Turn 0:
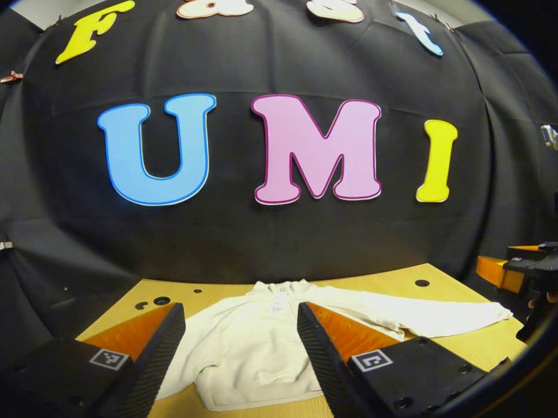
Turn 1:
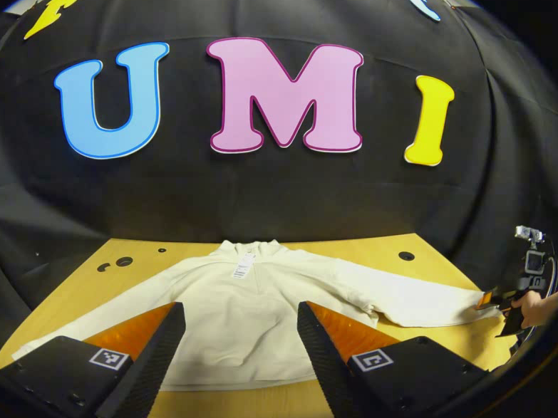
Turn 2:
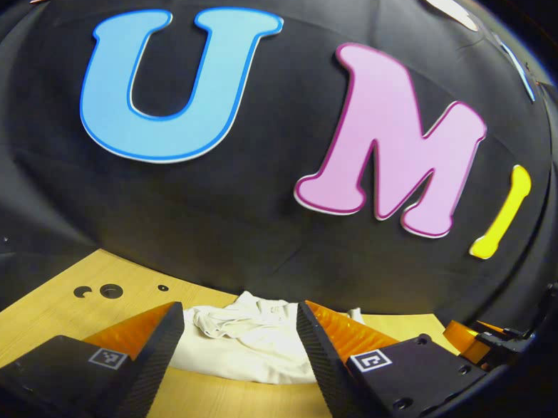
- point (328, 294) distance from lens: 47.4 cm
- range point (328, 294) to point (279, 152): 36.4 cm
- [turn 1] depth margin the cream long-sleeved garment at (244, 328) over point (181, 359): 9.0 cm
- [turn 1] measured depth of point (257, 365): 28.3 cm
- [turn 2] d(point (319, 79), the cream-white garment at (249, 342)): 52.7 cm
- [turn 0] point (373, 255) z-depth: 68.1 cm
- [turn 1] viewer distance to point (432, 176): 58.9 cm
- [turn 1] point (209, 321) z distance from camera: 37.8 cm
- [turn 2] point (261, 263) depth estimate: 42.5 cm
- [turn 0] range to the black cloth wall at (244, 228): 61.1 cm
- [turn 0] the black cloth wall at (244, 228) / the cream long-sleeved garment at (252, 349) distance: 35.7 cm
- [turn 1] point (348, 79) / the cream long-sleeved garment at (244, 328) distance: 62.7 cm
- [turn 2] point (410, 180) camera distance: 33.1 cm
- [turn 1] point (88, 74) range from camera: 31.5 cm
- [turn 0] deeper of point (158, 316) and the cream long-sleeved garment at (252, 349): The cream long-sleeved garment at (252, 349)
